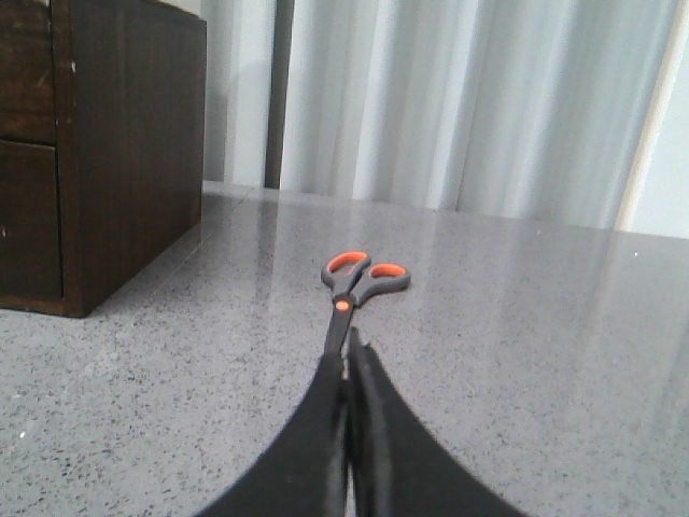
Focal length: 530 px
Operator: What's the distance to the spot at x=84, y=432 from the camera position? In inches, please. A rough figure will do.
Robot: Approx. 10 in.
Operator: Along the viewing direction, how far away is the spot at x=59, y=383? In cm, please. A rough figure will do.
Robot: Approx. 29 cm.
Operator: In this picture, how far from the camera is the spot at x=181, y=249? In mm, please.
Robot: Approx. 505 mm.
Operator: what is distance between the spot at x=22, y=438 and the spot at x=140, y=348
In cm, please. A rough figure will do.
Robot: Approx. 9 cm.
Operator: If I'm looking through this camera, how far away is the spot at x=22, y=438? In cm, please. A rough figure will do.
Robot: Approx. 25 cm.
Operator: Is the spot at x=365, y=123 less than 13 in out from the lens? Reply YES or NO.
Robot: NO.
